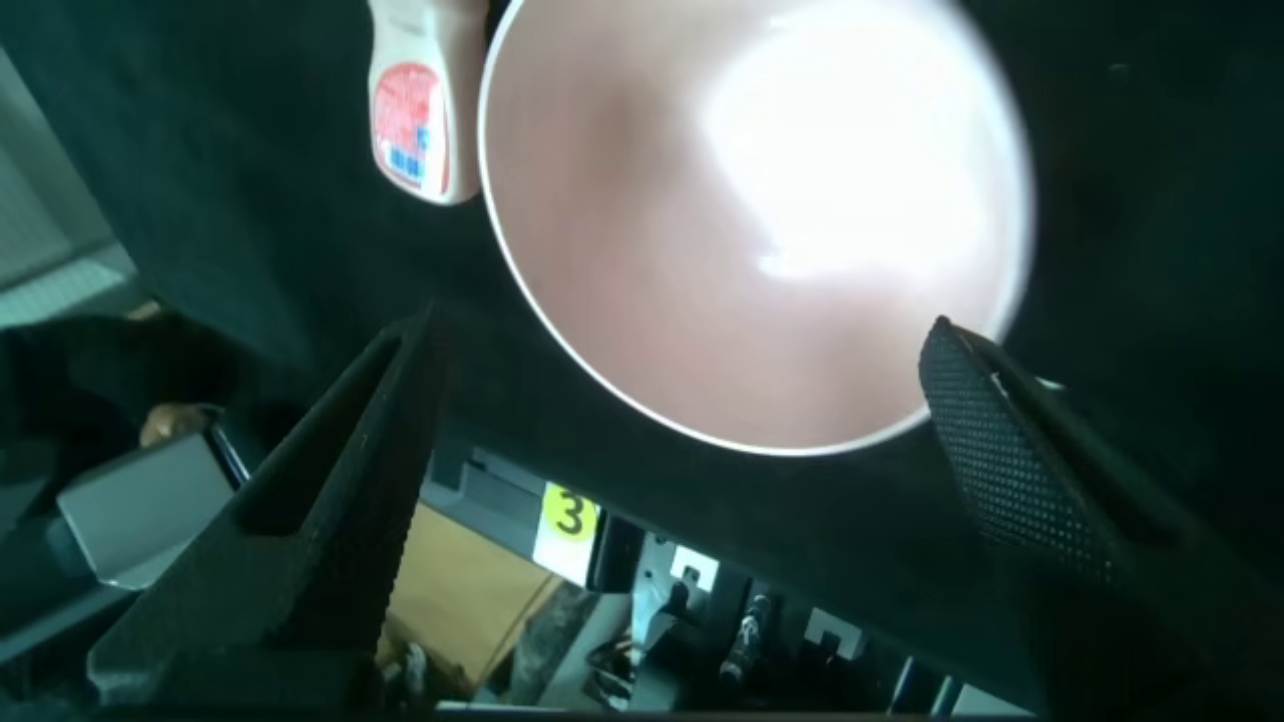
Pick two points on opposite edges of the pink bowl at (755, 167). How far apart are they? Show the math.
Physical size ≈ 14.5 cm
Edges: (496, 227), (1030, 227)
Size in pixels = 1030 − 496 = 534 px
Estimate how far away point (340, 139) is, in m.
0.336
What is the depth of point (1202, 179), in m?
0.166
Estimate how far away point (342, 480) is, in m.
0.090
